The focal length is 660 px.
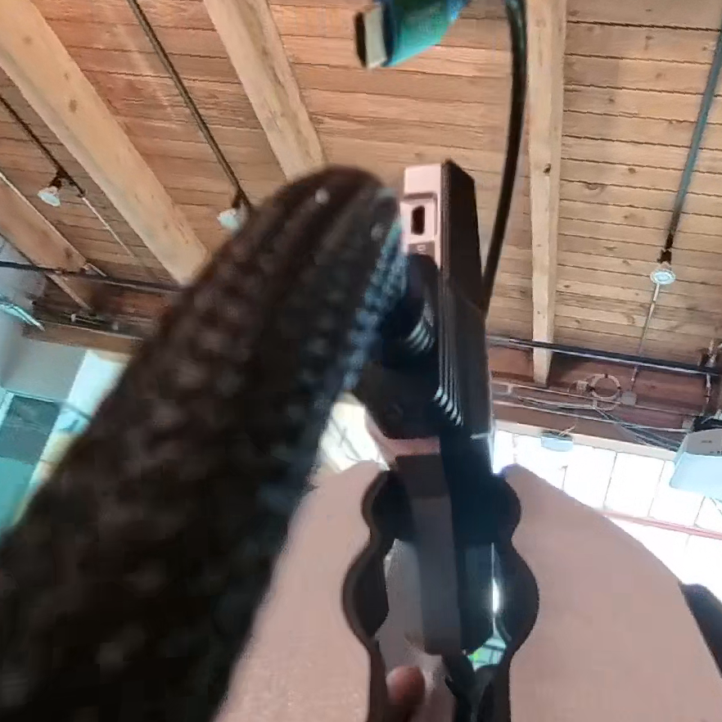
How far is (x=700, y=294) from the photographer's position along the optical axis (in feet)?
12.247

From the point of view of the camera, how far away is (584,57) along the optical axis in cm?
289.0

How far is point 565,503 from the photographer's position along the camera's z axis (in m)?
0.105

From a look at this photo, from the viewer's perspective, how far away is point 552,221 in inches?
130.75

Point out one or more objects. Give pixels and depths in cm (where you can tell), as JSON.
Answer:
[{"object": "loose teal plug", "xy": [408, 18], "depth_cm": 13.4}, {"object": "thick braided black cable", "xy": [136, 584]}, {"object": "switch", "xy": [446, 380], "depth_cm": 10.2}, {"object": "wooden ceiling", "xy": [638, 90], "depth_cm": 291.3}]

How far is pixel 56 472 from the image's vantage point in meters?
0.047

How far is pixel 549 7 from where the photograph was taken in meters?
2.467

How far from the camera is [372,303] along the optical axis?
70 millimetres

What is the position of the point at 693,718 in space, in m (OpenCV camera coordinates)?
(0.037, 0.039, 0.062)

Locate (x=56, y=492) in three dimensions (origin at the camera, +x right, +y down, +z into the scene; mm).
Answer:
(-20, 9, 46)

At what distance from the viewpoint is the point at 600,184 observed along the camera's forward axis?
132.61 inches
